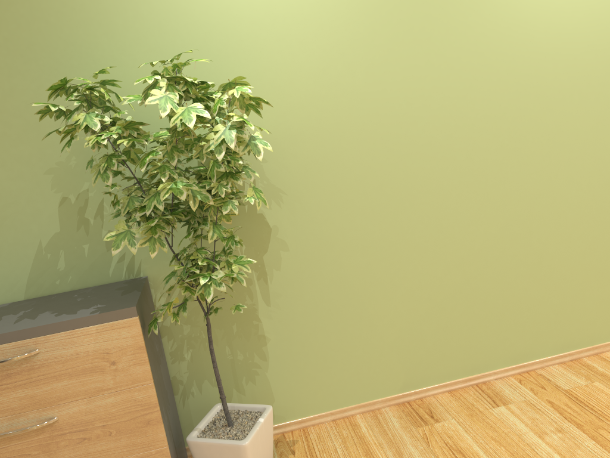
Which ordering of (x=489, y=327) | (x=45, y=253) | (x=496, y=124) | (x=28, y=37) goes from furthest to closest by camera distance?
1. (x=489, y=327)
2. (x=496, y=124)
3. (x=45, y=253)
4. (x=28, y=37)

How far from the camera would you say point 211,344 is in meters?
2.27

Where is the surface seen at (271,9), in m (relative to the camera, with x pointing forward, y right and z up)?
(2.42, -0.15, 1.01)

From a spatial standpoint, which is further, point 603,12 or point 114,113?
point 603,12

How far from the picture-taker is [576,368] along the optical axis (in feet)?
9.68

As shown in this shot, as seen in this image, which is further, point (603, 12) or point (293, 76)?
point (603, 12)

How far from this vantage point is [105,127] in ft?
7.00

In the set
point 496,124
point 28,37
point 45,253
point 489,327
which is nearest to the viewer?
point 28,37

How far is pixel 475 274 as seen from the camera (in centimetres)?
285

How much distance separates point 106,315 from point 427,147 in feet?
5.56

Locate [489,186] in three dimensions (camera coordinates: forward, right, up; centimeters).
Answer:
(278, 97, 22)

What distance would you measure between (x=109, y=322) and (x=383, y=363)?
4.81ft

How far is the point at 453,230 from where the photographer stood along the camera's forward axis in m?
2.78

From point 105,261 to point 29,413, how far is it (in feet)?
2.35

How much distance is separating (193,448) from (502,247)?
1.86 metres

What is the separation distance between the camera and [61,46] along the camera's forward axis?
7.49ft

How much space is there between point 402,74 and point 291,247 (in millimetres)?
1011

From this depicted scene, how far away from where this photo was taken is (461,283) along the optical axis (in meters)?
2.84

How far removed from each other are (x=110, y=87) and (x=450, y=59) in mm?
1620

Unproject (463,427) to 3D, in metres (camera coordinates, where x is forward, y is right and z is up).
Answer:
(2.59, 0.78, -0.97)

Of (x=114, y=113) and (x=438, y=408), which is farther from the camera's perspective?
(x=438, y=408)

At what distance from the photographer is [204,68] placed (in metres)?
2.41

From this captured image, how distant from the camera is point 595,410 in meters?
2.56
